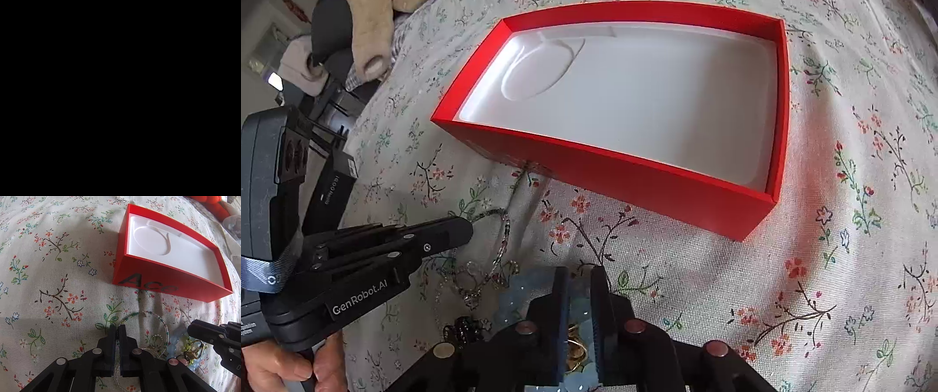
Straight-line distance, the surface at (116, 308) to the red box near (169, 283)? I need it in m.
Answer:
About 0.066 meters
Straight-line distance, the surface at (168, 206) to the surface at (79, 228)? I need it in m.
Answer:
About 0.301 meters
Straight-line distance, the surface at (124, 294) to the surface at (187, 267)? I need it in m.
Answer:
About 0.090 meters
Straight-line distance, the surface at (103, 302) to the surface at (121, 281)? I need it in m.
Answer:
About 0.031 meters
